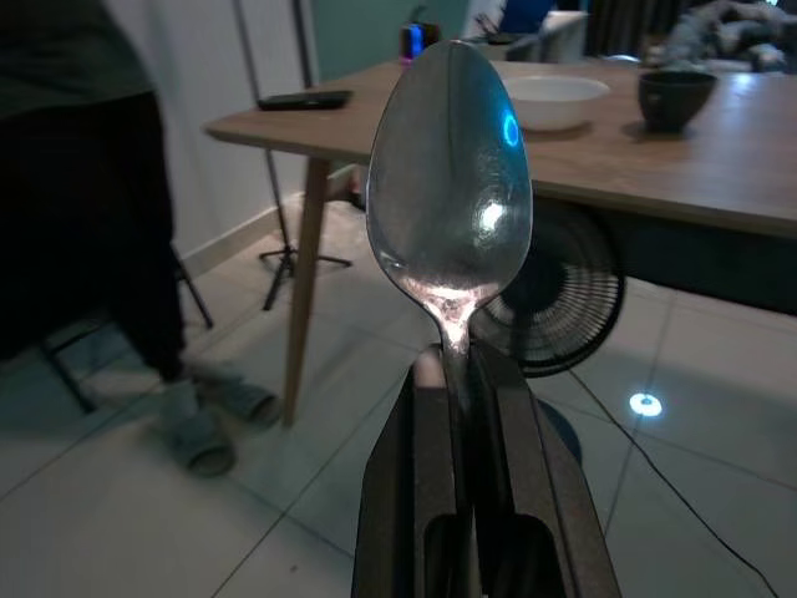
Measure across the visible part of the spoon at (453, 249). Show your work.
Actual size ~ 3.8 cm
Opposite edges: (372, 249), (528, 249)
Apparent size = 528 - 372 = 156 px
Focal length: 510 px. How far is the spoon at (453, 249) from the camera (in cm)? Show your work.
Depth = focal length * actual size / apparent size = 510 * 3.8 / 156 = 12.4 cm
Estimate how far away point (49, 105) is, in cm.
86.1
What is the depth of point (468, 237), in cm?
12.0
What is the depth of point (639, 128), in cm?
65.6
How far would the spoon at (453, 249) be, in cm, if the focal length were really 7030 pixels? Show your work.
Depth = focal length * actual size / apparent size = 7030 * 3.8 / 156 = 171.2 cm
